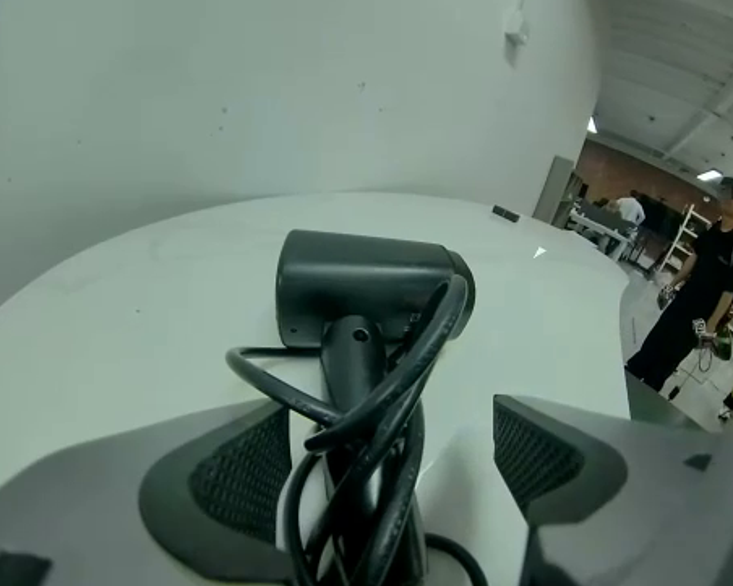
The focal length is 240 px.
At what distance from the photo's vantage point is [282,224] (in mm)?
340

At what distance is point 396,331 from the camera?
0.521 feet

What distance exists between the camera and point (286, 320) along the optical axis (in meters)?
0.148

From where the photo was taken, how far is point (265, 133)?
14.01 inches

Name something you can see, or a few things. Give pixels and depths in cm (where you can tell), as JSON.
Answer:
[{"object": "round white table", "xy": [78, 336]}, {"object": "black hair dryer", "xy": [368, 297], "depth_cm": 14.7}]

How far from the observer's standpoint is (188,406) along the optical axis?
13.0 cm

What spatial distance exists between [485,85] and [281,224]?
0.748m

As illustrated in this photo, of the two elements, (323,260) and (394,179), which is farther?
(394,179)

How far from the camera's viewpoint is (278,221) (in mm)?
347

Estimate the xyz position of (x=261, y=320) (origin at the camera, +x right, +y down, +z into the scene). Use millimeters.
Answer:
(-86, 23, 197)

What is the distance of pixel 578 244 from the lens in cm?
54.6

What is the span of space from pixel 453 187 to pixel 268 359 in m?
0.778

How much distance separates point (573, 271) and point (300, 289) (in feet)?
1.621

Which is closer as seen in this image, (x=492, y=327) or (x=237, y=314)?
(x=237, y=314)

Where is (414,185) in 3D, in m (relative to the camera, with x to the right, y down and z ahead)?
(0.128, -0.297, 0.629)

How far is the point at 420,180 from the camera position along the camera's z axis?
0.635 metres

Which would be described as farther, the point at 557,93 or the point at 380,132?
the point at 557,93

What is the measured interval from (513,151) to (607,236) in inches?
163.17
